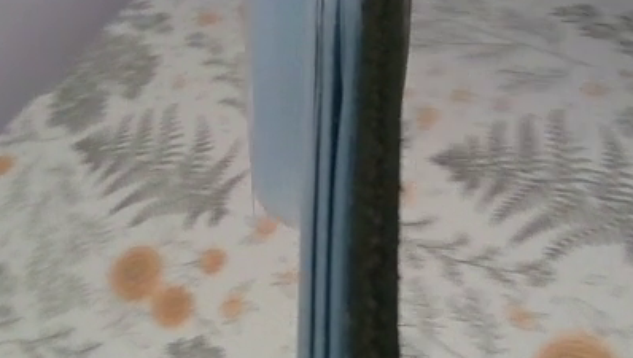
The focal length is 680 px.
the surface at (x=19, y=26) camera distance: 58.3 cm
the surface at (x=205, y=250) distance from lens: 46.7 cm
proximity winner the surface at (x=59, y=51) vs the surface at (x=272, y=229): The surface at (x=272, y=229)
measured depth of the surface at (x=178, y=120): 53.0 cm
depth to the surface at (x=449, y=312): 40.0 cm
depth to the surface at (x=423, y=69): 48.9 cm
